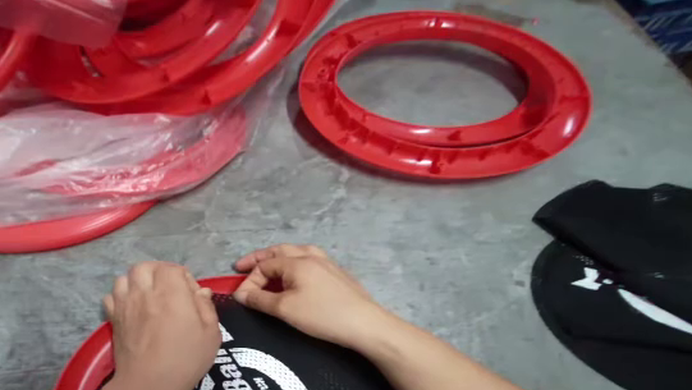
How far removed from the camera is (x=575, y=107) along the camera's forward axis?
55.5 centimetres

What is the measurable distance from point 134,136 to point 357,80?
1.030 ft

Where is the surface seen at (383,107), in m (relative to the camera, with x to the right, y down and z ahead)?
(0.034, -0.123, 0.563)

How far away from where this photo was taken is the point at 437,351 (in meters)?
0.257

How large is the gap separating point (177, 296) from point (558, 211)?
39.1cm

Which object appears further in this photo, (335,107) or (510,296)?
(335,107)

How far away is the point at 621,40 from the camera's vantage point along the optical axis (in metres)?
0.709

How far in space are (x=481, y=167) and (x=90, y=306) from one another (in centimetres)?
42.2

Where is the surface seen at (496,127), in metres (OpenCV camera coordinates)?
(0.150, -0.083, 0.555)

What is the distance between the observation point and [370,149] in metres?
0.479

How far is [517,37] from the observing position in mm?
600

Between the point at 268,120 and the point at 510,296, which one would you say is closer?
the point at 510,296

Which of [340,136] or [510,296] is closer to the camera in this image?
[510,296]

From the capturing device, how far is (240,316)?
0.973ft

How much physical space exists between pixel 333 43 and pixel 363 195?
0.824ft

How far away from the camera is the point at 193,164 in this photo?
39.3cm

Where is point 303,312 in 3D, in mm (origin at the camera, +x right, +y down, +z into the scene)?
(-25, 102, 262)

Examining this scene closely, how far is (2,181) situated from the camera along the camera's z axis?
29.6 centimetres

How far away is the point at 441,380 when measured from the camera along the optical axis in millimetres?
246

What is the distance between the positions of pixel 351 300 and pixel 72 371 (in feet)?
0.738

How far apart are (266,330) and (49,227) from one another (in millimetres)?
238
